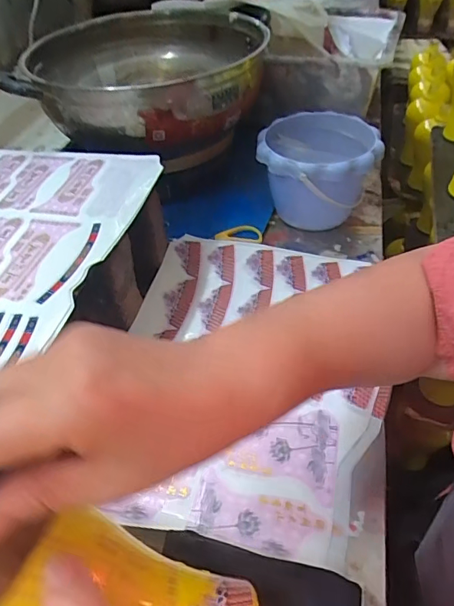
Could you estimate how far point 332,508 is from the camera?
1.241 feet

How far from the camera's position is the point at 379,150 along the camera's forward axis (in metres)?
0.580

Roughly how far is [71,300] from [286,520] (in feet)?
0.819

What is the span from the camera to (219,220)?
0.689m

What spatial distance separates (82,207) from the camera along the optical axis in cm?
46.9

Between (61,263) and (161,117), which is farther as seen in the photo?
(161,117)

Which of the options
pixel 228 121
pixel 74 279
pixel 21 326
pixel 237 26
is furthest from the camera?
pixel 237 26

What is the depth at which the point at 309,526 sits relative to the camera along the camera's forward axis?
370mm

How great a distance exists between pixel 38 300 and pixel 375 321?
10.41 inches

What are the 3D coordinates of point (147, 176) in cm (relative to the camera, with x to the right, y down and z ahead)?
(-8.8, -13.9, 50.9)

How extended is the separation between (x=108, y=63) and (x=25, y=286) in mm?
644

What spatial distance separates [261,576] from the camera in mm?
306

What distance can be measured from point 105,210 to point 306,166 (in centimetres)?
24.4

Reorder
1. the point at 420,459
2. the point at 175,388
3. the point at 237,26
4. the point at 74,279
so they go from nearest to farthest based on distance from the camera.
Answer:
the point at 175,388
the point at 74,279
the point at 237,26
the point at 420,459

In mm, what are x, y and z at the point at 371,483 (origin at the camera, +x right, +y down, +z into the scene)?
(123, 153, 394)

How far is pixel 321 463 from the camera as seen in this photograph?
0.406m

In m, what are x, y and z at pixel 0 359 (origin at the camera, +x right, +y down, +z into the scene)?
(-0.166, 0.042, 0.341)

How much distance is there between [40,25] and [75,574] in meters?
1.374

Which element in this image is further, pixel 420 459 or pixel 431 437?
pixel 420 459

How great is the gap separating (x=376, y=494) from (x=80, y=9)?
1.129 metres

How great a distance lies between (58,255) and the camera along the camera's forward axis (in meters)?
0.419

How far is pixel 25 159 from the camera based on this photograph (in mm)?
554

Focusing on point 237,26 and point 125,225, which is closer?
point 125,225
